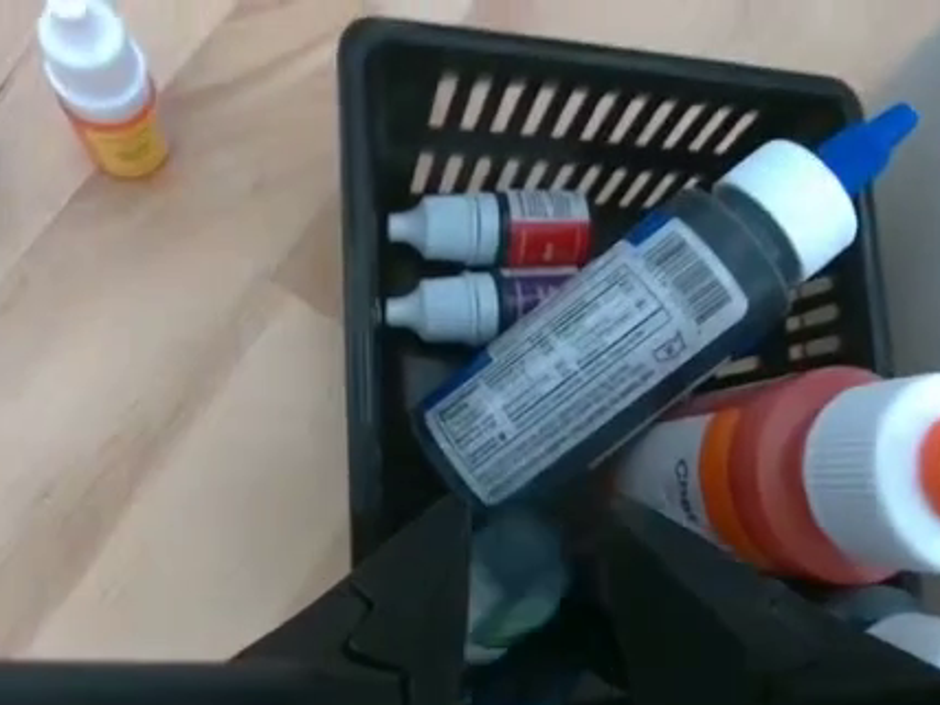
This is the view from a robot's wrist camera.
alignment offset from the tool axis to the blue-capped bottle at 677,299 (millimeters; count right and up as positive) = (26, 27)
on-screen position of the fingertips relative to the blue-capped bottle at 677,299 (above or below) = below
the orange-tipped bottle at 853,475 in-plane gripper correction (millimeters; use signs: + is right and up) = (37, 15)
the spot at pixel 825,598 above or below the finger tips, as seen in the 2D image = below
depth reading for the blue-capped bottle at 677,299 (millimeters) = 133
